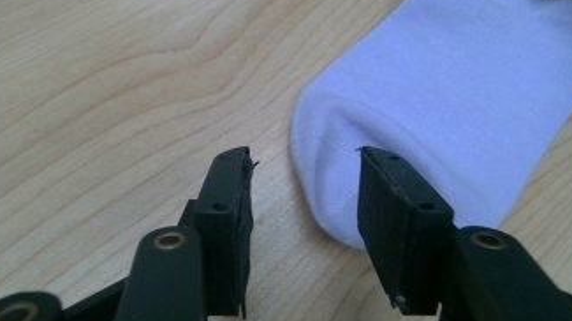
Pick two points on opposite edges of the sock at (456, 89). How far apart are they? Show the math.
Real span ~ 8.1 cm
Endpoints: (378, 25), (540, 159)
Span in the image = sqrt((540 - 378)**2 + (159 - 25)**2) = 210 px
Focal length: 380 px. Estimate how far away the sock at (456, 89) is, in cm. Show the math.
Distance = focal length * real span / span in the image = 380 * 8.1 / 210 = 14.7 cm
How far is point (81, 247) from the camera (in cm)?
11.9
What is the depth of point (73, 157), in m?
0.131
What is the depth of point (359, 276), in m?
0.120
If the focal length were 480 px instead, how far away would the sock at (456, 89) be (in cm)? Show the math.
Distance = focal length * real span / span in the image = 480 * 8.1 / 210 = 18.5 cm
